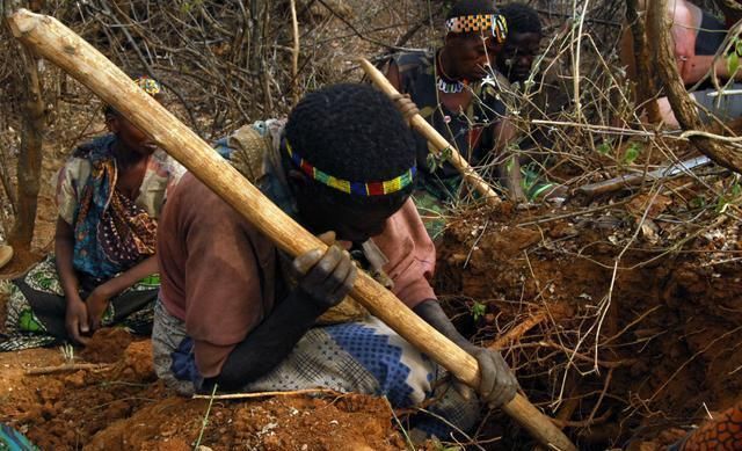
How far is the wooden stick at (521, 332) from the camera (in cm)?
258.0
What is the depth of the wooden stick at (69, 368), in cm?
322.9
